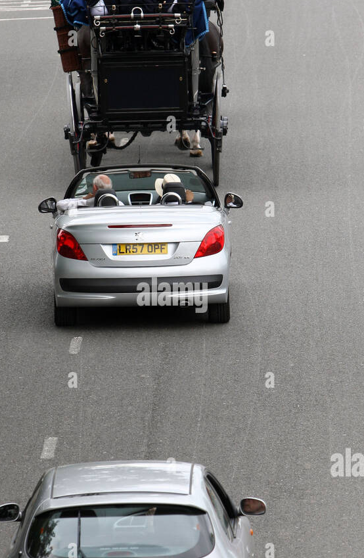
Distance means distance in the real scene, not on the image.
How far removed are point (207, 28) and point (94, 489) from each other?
40.0ft

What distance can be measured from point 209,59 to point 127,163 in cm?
291

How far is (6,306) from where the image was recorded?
16861 millimetres

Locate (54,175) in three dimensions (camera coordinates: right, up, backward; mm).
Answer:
(-1891, 1543, -22297)

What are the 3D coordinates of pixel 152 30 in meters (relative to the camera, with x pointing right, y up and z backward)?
(-0.38, 3.18, -19.28)

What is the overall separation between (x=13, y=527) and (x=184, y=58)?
9.58 m

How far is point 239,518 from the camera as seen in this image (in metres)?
9.27

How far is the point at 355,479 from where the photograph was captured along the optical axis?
38.9ft

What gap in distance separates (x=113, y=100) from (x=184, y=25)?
1.37 meters

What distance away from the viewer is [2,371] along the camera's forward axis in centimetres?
1471

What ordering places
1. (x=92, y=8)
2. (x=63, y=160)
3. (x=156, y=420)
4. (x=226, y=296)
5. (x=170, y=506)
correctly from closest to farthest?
1. (x=170, y=506)
2. (x=156, y=420)
3. (x=226, y=296)
4. (x=92, y=8)
5. (x=63, y=160)

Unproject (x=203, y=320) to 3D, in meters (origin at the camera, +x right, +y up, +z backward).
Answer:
(0.23, -0.45, -16.37)

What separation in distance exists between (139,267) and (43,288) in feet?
7.94

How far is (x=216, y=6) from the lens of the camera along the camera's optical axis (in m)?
20.0

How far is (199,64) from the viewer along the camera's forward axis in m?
20.1

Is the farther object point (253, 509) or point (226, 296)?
point (226, 296)

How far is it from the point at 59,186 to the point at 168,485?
1353 cm

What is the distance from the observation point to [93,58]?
63.6ft

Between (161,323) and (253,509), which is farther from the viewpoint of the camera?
(161,323)

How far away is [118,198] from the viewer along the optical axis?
16.6 meters

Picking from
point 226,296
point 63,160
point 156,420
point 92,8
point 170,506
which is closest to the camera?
point 170,506

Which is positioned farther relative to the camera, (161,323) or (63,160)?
(63,160)

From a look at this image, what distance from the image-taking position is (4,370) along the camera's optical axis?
1475 cm
